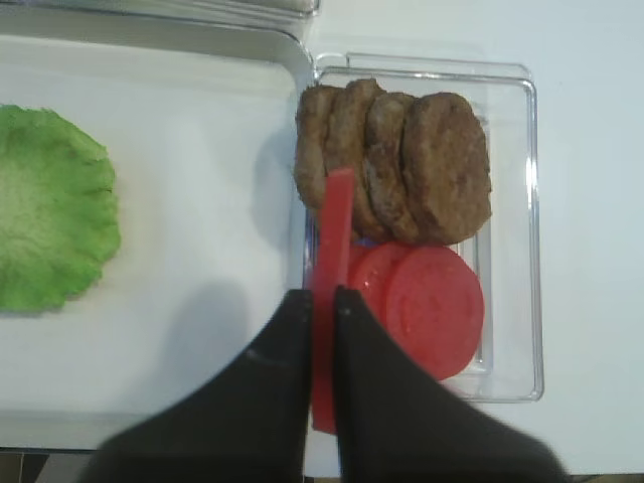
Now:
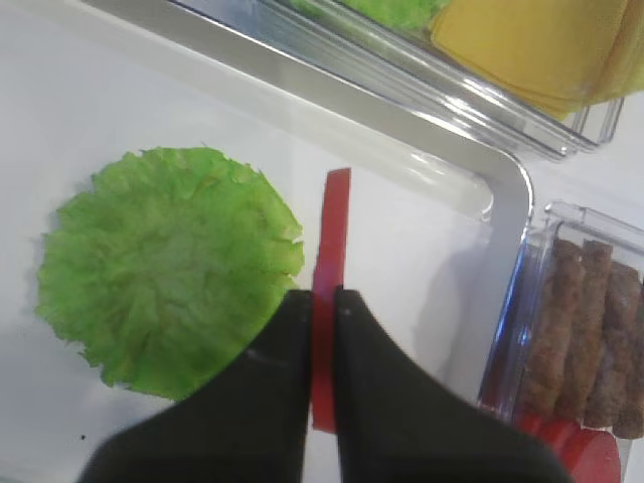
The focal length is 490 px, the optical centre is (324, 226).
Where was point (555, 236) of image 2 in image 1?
[317, 85]
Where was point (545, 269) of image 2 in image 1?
[297, 112]
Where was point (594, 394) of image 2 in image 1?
[372, 205]
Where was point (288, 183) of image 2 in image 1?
[101, 119]
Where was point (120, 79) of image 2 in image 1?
out of view
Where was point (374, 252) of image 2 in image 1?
[196, 154]
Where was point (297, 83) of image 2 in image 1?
[78, 32]
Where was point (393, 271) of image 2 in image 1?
[218, 165]
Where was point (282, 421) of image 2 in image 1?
on the gripper
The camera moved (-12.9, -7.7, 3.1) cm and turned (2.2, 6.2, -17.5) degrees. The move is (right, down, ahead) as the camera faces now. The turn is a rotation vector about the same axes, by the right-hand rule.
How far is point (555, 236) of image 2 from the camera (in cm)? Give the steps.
Match in image 1: (317, 85)
Lens distortion: small
With the camera's turn undone = (317, 85) rotated by (-2.2, -6.2, 17.5) degrees = (305, 101)
Parallax in x = 305 - 555 = -250 px
Pixels from centre = 305 - 324 = -19 px
Depth = (focal length * move right - pixels from centre * move ahead) / parallax = (490 * (-12.9) - (-19) * 3.1) / (-250) = (-6321 - (-58.9)) / (-250) = -6262.1 / (-250) = 25.0 cm
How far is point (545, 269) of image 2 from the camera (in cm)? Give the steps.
Match in image 1: (297, 112)
Lens distortion: small
With the camera's turn undone = (297, 112) rotated by (-2.2, -6.2, 17.5) degrees = (277, 120)
Parallax in x = 277 - 545 = -268 px
Pixels from centre = 277 - 324 = -47 px
Depth = (focal length * move right - pixels from centre * move ahead) / parallax = (490 * (-12.9) - (-47) * 3.1) / (-268) = (-6321 - (-145.7)) / (-268) = -6175.3 / (-268) = 23.0 cm
